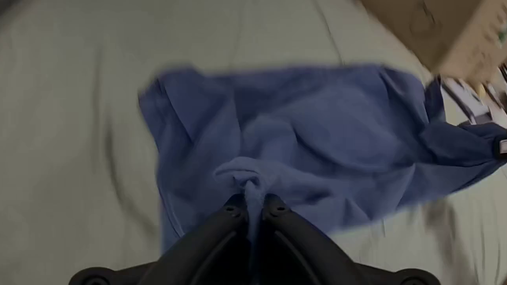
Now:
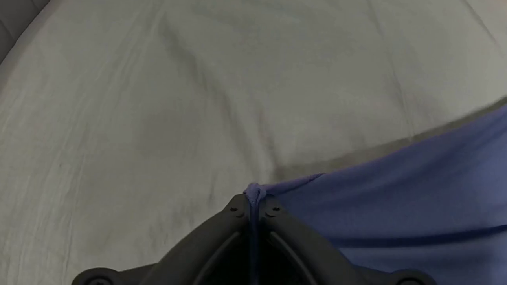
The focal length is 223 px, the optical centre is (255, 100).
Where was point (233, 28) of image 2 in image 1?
[145, 54]
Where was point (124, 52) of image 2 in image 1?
[75, 56]
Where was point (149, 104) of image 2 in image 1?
[83, 90]
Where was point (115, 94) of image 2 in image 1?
[64, 81]
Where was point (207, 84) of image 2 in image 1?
[119, 84]
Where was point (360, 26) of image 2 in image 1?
[229, 62]
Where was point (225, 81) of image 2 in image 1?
[129, 84]
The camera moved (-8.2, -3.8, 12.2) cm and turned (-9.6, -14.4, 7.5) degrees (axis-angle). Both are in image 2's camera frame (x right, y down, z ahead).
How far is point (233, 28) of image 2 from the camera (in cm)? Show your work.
Match in image 1: (145, 54)
Lens distortion: too large to triangulate
Estimated depth ≈ 23.8 cm
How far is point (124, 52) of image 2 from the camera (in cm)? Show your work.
Match in image 1: (75, 56)
Lens distortion: too large to triangulate
Estimated depth ≈ 24.1 cm
